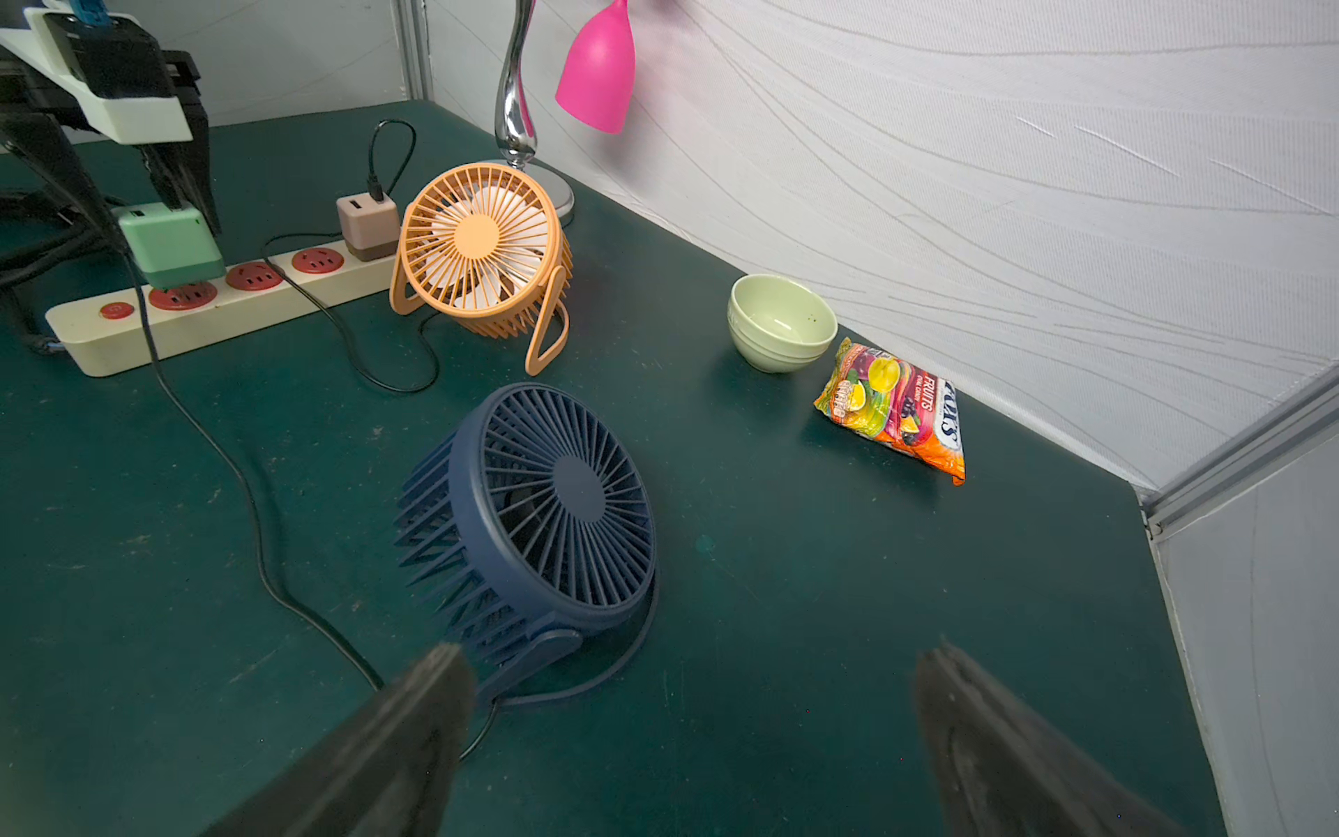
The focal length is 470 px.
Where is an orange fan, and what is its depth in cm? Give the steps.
Pixel: (485, 254)
Endpoints: (463, 324), (531, 179)
Span in pixels = √((531 - 463)² + (324 - 179)²) = 160 px
Actual span ≈ 12.9 cm
Depth = focal length · actual span / span in pixels = 470 · 12.9 / 160 = 37.9 cm
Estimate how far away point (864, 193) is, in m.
0.559
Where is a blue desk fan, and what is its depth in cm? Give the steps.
Pixel: (527, 527)
Endpoints: (458, 427), (588, 636)
Span in pixels = √((588 - 458)² + (636 - 427)²) = 246 px
Actual span ≈ 11.1 cm
Depth = focal length · actual span / span in pixels = 470 · 11.1 / 246 = 21.2 cm
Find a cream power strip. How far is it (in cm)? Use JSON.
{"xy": [197, 315], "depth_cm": 35.1}
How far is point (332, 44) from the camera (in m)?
0.673
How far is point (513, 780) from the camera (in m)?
0.241
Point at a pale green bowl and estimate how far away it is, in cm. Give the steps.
Pixel: (788, 318)
Endpoints: (729, 297), (824, 353)
Span in pixels = √((824 - 729)² + (353 - 297)²) = 110 px
Actual span ≈ 11.7 cm
Depth = focal length · actual span / span in pixels = 470 · 11.7 / 110 = 50.0 cm
